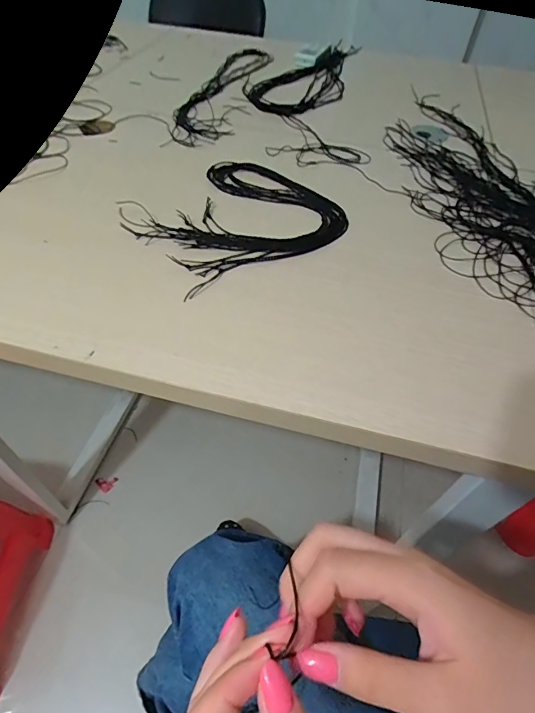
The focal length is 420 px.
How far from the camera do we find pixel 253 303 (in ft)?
1.326

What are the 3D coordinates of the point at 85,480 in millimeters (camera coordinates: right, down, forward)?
(-452, 310, 1031)

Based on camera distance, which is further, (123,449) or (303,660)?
(123,449)

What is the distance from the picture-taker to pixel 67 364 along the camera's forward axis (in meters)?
0.353

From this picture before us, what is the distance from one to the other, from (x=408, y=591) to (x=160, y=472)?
0.952 m

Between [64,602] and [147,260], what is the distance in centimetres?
87.3

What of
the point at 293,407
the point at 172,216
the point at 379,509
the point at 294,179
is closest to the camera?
the point at 293,407

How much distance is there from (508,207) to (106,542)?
3.463 ft

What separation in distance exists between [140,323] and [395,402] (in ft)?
0.769

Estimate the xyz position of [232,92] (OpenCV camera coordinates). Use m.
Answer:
(-0.065, -0.484, 0.762)

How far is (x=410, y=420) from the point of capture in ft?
1.063

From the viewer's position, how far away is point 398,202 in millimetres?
537

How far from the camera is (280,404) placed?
0.330 metres

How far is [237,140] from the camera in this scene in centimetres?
62.8

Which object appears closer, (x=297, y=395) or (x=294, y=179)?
(x=297, y=395)

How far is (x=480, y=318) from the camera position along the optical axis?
40.1cm

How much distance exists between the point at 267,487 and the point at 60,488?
499 millimetres

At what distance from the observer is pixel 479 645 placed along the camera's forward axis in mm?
174

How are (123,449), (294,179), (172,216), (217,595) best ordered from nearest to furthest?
(217,595)
(172,216)
(294,179)
(123,449)

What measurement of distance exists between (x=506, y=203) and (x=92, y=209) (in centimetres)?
51.7

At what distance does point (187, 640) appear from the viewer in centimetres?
36.2

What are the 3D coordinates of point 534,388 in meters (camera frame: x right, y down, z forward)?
(0.226, 0.027, 0.352)

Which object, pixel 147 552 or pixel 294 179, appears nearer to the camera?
pixel 294 179
